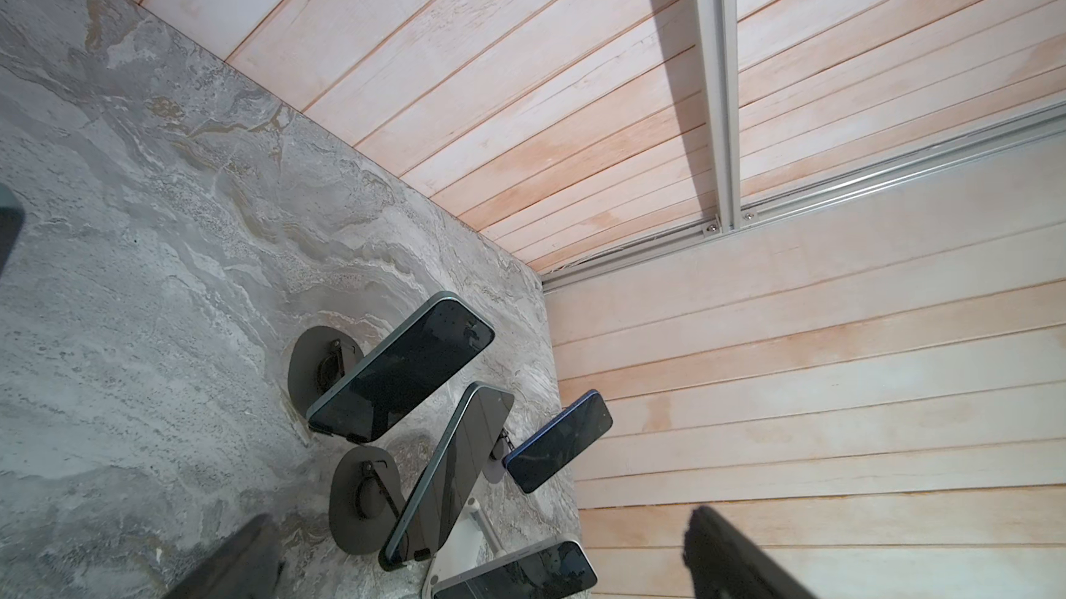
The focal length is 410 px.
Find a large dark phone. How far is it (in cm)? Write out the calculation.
Position in the image: (442, 335)
Opposite edges: (333, 434), (471, 310)
Size in the image = sqrt((471 - 333)**2 + (434 - 310)**2) = 186 px
Real size ~ 14.5 cm
Distance = focal length * real size / size in the image = 410 * 14.5 / 186 = 32.0 cm
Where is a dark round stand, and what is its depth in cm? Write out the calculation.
Position in the image: (328, 353)
Opposite edges: (289, 393), (343, 333)
Size in the image = sqrt((343 - 289)**2 + (393 - 333)**2) = 81 px
Real size ~ 6.7 cm
Distance = focal length * real size / size in the image = 410 * 6.7 / 81 = 33.9 cm
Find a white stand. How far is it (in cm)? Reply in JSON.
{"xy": [459, 555], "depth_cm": 45.7}
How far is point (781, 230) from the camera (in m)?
0.747
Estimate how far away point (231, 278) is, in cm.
31.6
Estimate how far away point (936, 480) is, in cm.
60.0
